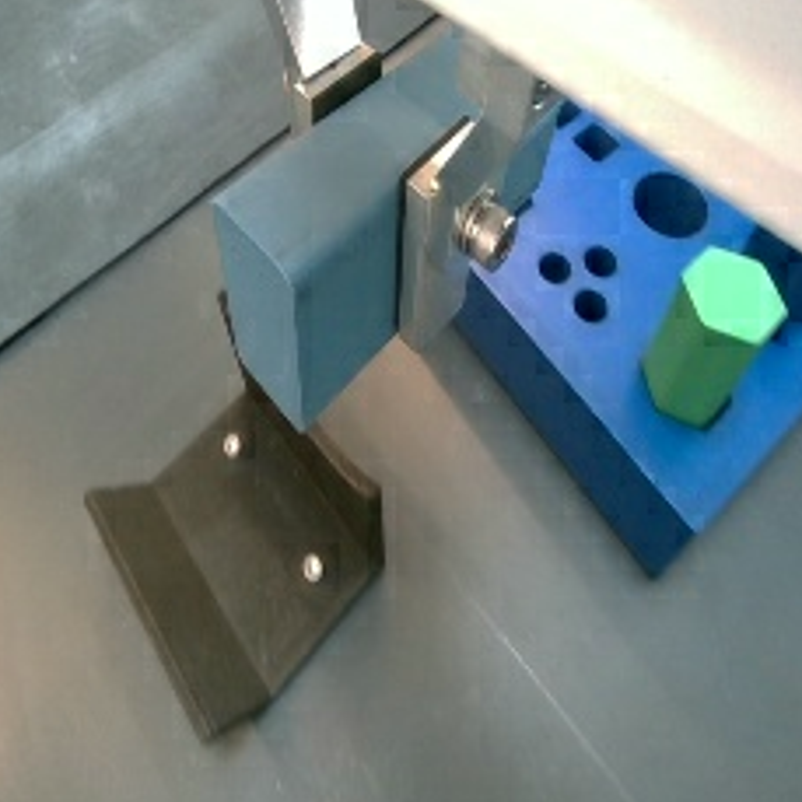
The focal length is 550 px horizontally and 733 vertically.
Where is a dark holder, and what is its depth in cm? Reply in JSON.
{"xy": [243, 562], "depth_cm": 29.4}
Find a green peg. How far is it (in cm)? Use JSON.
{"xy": [723, 330], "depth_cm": 22.5}
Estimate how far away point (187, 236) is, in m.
0.41
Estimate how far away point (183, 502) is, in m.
0.31
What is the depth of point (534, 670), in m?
0.27
